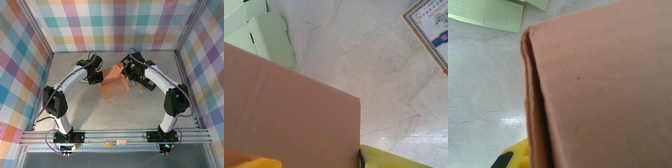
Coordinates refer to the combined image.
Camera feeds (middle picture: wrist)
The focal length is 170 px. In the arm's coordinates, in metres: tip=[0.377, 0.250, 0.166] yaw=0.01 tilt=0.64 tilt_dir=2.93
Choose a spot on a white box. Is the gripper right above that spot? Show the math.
White box: at (445, 30)
Where the gripper would land: (401, 84)
Gap right in the picture ≈ 0.035 m
Gap up in the picture ≈ 0.062 m
Picture right, in the arm's axes = (cos(yaw), sin(yaw)) = (cos(0.01), sin(0.01)) = (1.000, 0.010)
Picture up, in the arm's axes = (-sin(yaw), cos(yaw)) = (-0.010, 1.000)
Move = gap right × picture right + gap up × picture up = 0.035 × (1.000, 0.010) + 0.062 × (-0.010, 1.000) = (0.034, 0.062) m
New position = tip + move = (0.377, 0.250) + (0.034, 0.062) = (0.411, 0.312) m
Length of the move = √(0.034² + 0.062²) = 0.071 m
Lined up (within 0.02 m)? 0.071 ≥ 0.02, so no
